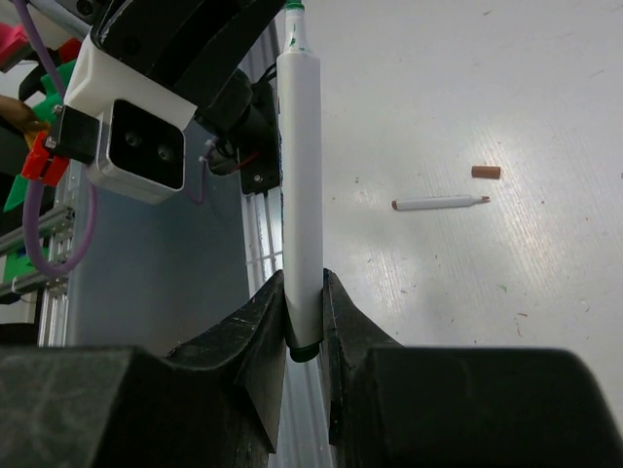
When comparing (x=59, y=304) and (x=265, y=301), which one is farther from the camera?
(x=59, y=304)

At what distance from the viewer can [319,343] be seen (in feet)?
0.410

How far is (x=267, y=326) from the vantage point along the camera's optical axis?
3.74 inches

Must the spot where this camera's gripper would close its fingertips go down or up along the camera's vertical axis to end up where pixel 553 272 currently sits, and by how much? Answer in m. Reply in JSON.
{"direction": "down", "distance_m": 0.023}

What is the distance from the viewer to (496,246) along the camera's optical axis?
0.421 m

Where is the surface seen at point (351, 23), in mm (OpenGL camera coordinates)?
(53, 336, -614)

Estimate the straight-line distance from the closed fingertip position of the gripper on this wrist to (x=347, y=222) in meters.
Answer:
0.367

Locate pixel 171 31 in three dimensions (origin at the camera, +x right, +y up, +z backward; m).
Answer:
(-0.061, 0.084, -0.158)

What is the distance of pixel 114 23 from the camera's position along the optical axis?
0.149 meters

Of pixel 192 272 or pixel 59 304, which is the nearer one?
pixel 192 272

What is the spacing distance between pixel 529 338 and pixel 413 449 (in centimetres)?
41.7

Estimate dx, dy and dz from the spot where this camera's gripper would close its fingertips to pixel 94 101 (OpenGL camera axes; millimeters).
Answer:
(-105, 82, -37)

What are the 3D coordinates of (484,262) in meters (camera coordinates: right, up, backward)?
(0.183, -0.034, -0.422)

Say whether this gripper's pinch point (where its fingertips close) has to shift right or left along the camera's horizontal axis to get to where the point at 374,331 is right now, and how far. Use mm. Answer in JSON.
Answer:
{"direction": "right", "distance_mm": 18}

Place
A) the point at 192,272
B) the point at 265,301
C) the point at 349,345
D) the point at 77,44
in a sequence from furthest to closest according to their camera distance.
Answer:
the point at 77,44
the point at 192,272
the point at 265,301
the point at 349,345

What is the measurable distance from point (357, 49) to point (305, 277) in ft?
1.846

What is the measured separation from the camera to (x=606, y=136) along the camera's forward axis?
1.323 ft

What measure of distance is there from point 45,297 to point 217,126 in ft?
1.820

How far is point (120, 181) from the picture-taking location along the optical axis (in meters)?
0.187

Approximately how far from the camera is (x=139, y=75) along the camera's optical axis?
186mm

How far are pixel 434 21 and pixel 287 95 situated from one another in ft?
1.760

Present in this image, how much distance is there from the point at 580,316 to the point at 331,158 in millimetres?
355

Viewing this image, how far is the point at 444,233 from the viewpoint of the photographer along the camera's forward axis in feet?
1.478

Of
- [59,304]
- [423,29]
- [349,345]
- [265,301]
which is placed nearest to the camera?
[349,345]

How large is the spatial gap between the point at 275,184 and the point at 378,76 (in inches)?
8.61

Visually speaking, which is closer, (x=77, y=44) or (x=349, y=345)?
(x=349, y=345)

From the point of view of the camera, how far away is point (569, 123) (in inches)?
16.68
